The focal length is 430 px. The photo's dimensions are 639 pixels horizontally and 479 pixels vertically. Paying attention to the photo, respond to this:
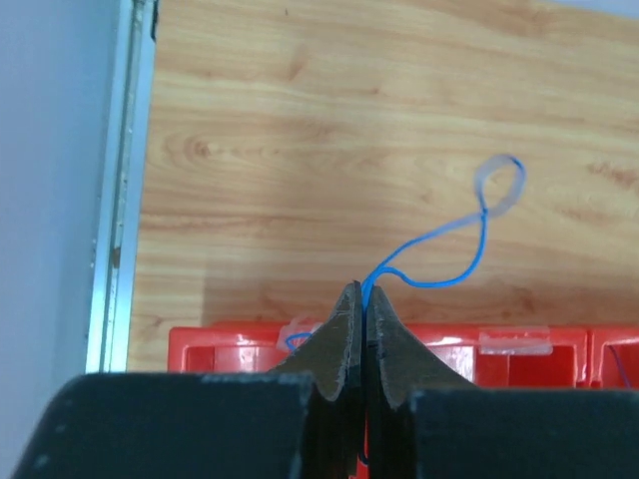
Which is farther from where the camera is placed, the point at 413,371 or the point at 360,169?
the point at 360,169

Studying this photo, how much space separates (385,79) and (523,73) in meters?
0.11

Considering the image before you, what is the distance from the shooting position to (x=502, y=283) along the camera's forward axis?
0.32 m

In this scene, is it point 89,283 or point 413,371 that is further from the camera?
point 89,283

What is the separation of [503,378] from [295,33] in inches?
11.90

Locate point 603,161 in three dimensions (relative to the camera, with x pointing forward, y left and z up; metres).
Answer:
(0.329, -0.233, 0.065)

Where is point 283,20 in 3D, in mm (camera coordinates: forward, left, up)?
(317, 25, 158)

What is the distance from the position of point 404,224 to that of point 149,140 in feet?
0.62

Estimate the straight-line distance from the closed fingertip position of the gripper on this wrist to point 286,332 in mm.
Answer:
97

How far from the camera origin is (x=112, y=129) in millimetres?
328

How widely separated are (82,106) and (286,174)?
138 mm

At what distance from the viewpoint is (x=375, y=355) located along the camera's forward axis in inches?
3.37

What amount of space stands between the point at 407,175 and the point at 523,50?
140 millimetres

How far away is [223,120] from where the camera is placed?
0.31 metres

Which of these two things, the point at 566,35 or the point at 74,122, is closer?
the point at 74,122

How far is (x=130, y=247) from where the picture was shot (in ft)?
1.14

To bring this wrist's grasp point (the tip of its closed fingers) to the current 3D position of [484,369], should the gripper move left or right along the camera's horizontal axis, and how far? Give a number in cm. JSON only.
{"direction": "right", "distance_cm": 11.1}

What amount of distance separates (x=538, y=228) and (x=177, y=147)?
277mm

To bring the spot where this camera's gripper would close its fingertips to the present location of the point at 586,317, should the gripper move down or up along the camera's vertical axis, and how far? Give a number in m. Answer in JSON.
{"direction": "down", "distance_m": 0.045}

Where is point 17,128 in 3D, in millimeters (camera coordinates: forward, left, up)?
(270, 174, 65)

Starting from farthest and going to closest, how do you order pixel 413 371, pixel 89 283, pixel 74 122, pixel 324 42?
pixel 89 283 → pixel 324 42 → pixel 74 122 → pixel 413 371

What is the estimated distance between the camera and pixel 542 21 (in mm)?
328

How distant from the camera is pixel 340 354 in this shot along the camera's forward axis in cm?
8.7

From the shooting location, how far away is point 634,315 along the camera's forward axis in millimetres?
328

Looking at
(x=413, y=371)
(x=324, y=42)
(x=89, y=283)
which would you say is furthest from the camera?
(x=89, y=283)

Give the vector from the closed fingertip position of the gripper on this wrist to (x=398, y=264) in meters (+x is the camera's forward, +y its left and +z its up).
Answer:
(0.170, -0.044, 0.000)

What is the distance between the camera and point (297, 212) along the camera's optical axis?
12.41 inches
